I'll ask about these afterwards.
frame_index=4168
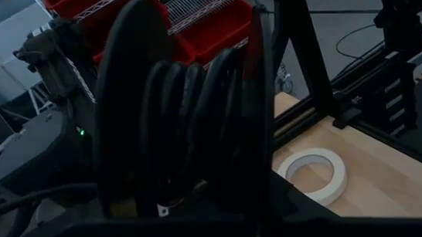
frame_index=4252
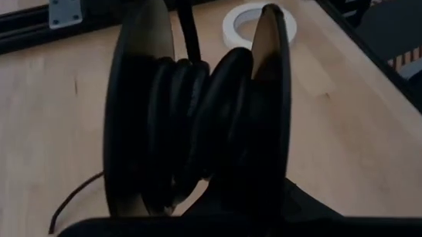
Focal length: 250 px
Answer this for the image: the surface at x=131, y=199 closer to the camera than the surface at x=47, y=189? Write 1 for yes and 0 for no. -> 1
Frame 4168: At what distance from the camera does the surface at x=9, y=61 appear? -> It's about 3830mm away.
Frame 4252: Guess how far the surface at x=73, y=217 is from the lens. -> Estimated at 272mm.
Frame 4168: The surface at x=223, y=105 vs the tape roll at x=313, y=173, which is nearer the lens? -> I'd say the surface at x=223, y=105.
